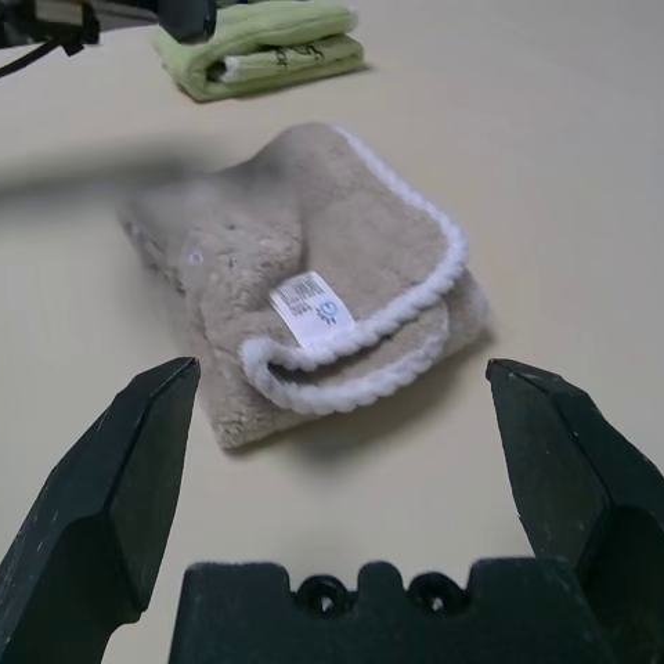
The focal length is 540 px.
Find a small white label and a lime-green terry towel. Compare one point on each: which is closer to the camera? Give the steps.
Small white label: pixel (309, 305), depth ≈ 22.3 cm
Lime-green terry towel: pixel (284, 42), depth ≈ 46.8 cm
Comparison: 22.3 < 46.8
Answer: small white label
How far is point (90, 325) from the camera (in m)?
0.266
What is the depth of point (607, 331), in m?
0.255
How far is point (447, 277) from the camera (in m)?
0.227
